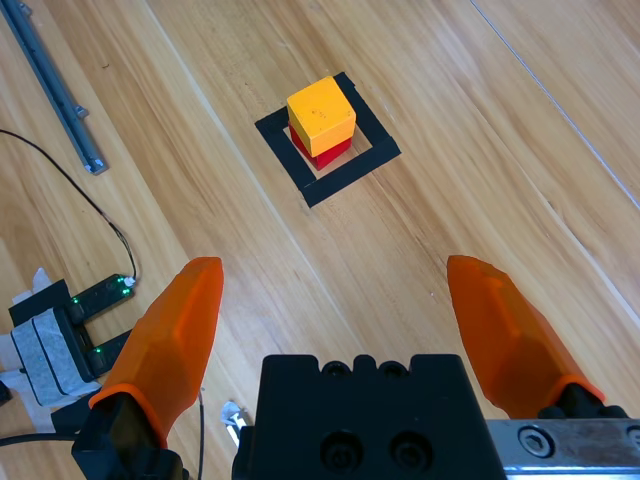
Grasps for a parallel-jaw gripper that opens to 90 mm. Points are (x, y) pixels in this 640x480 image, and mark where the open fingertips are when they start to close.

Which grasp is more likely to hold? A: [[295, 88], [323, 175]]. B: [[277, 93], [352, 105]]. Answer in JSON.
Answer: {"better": "A", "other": "slips"}

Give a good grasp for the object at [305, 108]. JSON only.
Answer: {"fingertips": [[276, 143], [359, 100]]}

